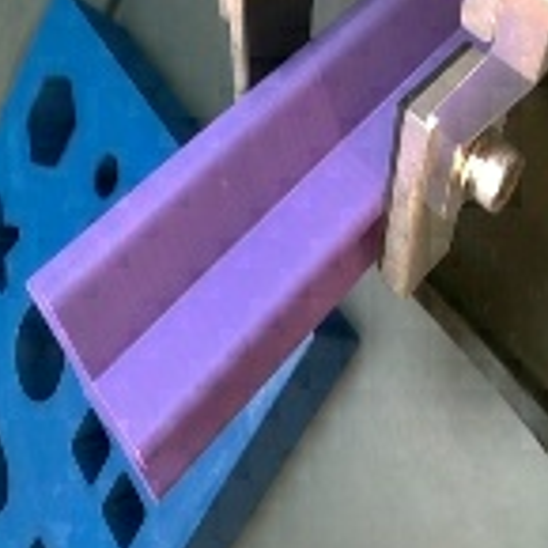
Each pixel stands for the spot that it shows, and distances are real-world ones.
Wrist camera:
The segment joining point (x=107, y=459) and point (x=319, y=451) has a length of 4.2 in.
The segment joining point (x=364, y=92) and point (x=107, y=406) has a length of 3.2 in.
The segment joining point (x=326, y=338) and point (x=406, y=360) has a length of 1.7 in.
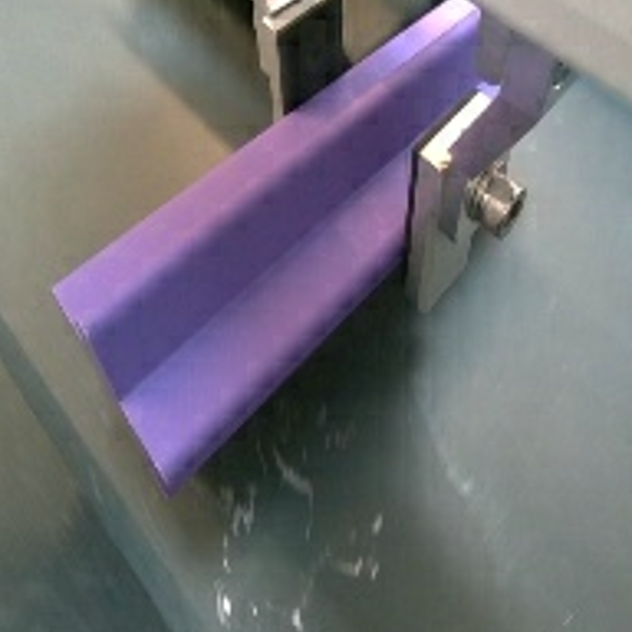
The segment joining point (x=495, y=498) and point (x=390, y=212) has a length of 2.6 in.
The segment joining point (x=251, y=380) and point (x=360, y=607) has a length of 1.9 in.
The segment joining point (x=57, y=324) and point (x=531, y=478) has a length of 5.6 in.
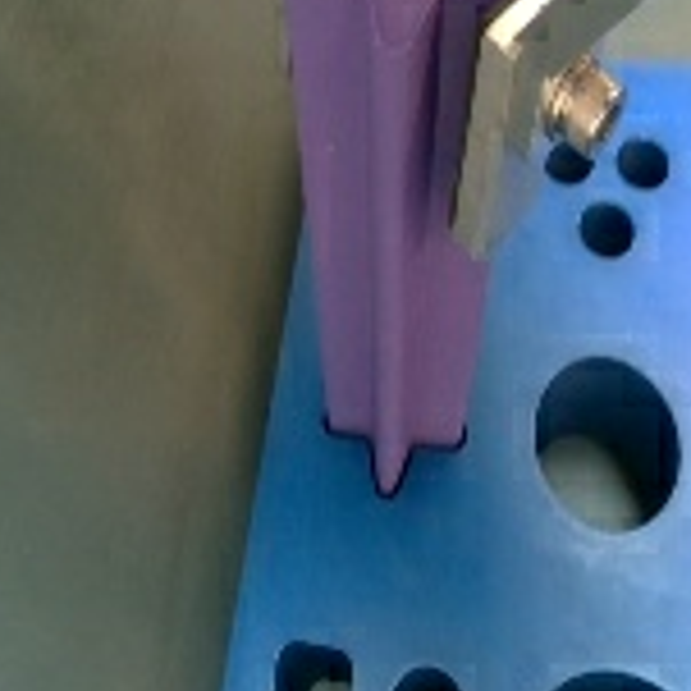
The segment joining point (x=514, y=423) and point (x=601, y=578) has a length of 1.7 in.
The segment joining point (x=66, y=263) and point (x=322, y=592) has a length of 4.5 in.
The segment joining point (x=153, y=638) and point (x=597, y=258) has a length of 6.8 in.
